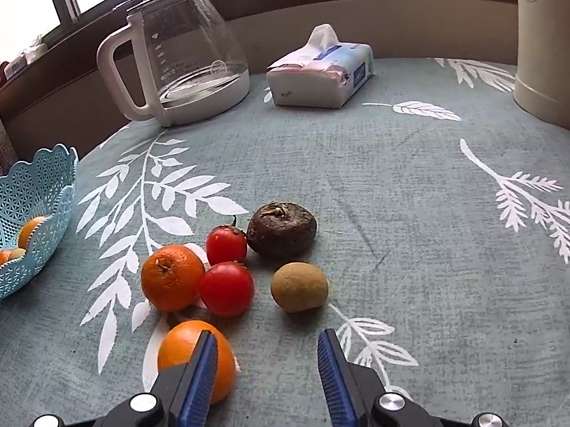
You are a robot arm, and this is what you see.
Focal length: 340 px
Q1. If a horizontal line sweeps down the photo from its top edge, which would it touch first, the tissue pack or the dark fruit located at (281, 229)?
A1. The tissue pack

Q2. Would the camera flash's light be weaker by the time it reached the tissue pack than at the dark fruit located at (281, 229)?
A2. Yes

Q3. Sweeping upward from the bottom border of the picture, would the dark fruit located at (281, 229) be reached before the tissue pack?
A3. Yes

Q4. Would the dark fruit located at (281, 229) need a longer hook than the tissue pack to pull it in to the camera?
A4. No

